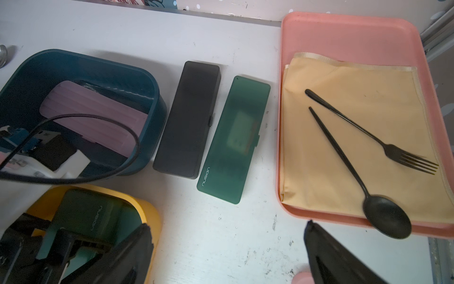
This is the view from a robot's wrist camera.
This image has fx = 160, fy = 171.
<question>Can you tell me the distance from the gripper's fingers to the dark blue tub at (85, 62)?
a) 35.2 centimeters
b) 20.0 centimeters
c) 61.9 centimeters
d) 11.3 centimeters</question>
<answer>a)</answer>
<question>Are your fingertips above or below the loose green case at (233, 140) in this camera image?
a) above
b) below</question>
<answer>b)</answer>
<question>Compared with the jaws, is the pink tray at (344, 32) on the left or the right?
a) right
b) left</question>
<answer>a)</answer>
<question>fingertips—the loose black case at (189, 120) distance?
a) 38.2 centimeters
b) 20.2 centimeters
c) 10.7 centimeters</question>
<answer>b)</answer>
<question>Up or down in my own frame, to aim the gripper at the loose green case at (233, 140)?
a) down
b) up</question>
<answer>a)</answer>
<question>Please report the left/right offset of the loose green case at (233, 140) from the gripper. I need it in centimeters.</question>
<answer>0.8 centimeters right.</answer>
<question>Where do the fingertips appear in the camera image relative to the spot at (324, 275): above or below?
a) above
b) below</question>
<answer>a)</answer>
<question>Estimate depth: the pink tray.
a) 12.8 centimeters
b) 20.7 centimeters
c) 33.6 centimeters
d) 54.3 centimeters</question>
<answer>c)</answer>
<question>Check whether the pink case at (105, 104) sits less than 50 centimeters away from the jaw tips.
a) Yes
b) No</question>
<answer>a)</answer>
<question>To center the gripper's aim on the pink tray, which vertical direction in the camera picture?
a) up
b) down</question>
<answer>a)</answer>
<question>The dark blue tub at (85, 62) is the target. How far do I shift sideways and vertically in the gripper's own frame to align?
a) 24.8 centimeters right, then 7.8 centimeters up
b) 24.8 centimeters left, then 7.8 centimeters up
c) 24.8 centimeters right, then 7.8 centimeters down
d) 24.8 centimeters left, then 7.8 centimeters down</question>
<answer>b)</answer>
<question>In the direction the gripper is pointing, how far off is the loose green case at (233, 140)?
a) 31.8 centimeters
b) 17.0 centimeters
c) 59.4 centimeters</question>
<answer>b)</answer>
